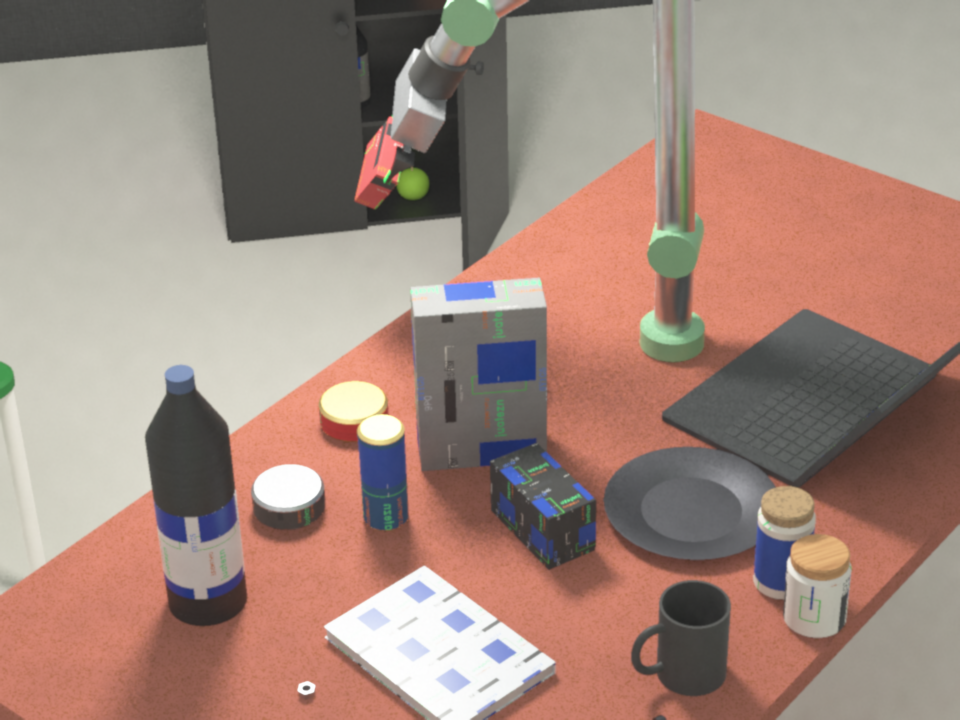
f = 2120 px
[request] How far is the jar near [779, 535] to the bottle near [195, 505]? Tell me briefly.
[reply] Estimated: 0.62 meters.
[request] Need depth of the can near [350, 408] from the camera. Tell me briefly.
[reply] 2.58 meters from the camera.
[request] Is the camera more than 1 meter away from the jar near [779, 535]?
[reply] Yes
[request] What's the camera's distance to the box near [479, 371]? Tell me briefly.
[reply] 2.46 meters, roughly.
